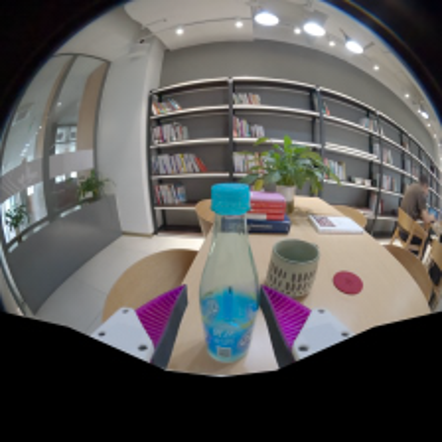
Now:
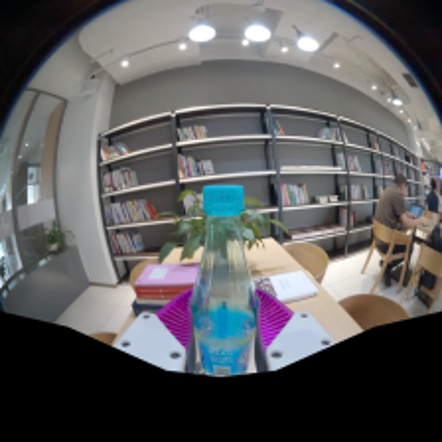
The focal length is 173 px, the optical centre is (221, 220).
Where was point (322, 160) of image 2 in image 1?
[360, 146]
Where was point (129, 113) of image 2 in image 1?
[180, 75]
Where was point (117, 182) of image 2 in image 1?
[167, 135]
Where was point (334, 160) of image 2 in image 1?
[371, 149]
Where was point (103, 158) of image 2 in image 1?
[154, 113]
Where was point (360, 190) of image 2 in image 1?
[390, 182]
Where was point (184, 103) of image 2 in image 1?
[239, 72]
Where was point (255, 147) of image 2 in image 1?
[303, 121]
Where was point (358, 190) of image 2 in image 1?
[388, 181]
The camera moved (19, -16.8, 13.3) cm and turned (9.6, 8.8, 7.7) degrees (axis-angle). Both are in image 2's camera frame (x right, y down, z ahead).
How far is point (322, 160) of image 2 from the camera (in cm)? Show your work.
Match in image 1: (360, 146)
Lens distortion: too large to triangulate
Depth by eye ~ 200.7 cm
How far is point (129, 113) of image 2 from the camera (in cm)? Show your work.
Match in image 1: (180, 75)
Lens distortion: too large to triangulate
Depth by eye ~ 183.7 cm
